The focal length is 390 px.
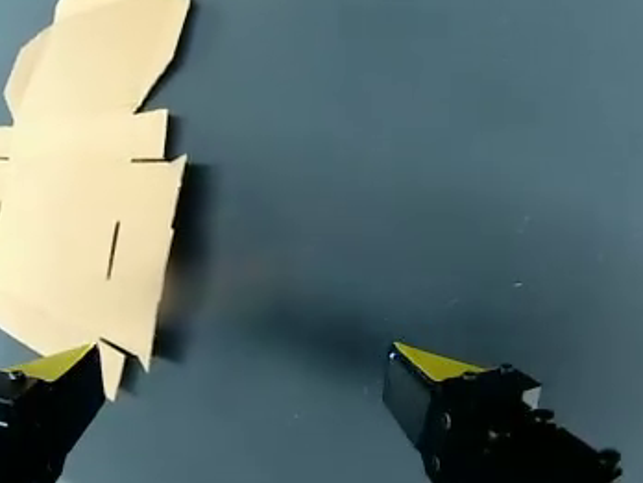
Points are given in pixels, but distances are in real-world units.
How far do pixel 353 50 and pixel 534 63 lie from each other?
0.404 ft

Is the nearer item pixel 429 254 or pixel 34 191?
pixel 429 254

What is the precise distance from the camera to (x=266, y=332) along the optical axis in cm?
22.9

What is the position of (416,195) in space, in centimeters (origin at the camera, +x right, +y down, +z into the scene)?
(5.5, -2.6, 21.8)

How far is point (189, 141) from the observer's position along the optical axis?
0.843ft

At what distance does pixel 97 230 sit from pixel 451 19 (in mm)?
305

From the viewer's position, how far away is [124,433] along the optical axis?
0.244m

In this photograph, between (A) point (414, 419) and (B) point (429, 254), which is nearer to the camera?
(A) point (414, 419)

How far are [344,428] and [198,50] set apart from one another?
0.934ft

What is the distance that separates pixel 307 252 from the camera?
229 mm

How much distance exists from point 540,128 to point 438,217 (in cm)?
8.7

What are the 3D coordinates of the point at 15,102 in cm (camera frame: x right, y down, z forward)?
(-34.2, -15.8, 32.1)

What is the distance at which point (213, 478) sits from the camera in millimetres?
225

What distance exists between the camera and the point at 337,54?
0.238m

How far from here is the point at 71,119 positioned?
29.1cm

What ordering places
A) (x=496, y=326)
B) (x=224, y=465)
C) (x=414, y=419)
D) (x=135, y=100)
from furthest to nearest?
(x=135, y=100) → (x=224, y=465) → (x=496, y=326) → (x=414, y=419)

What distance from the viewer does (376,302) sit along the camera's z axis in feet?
0.710

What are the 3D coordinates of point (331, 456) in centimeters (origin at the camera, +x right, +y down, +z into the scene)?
(1.1, 12.9, 21.1)

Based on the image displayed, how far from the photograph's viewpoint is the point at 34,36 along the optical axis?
1.101 feet

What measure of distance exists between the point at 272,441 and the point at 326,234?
0.133 m

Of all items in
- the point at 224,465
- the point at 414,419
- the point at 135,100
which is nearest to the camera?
the point at 414,419

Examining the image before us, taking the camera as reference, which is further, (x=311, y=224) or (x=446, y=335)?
(x=311, y=224)

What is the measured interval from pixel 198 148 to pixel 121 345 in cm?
15.5
